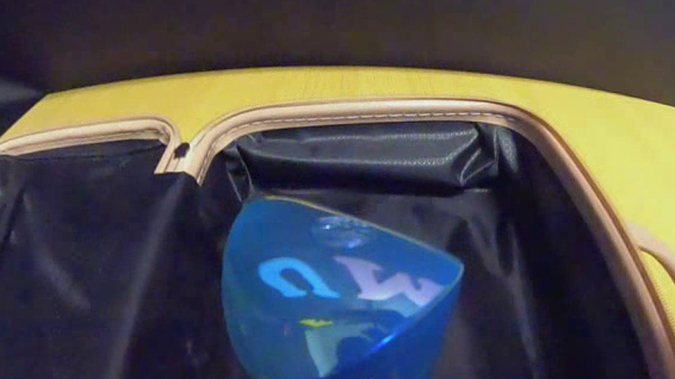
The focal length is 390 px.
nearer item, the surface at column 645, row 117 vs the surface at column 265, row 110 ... The surface at column 265, row 110
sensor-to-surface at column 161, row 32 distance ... 15.3 inches
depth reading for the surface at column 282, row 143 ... 10.0 inches
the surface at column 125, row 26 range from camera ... 14.6 inches
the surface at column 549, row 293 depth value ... 7.5 inches
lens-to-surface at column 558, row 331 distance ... 6.8 inches
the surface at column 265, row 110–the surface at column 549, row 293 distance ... 8.6 inches
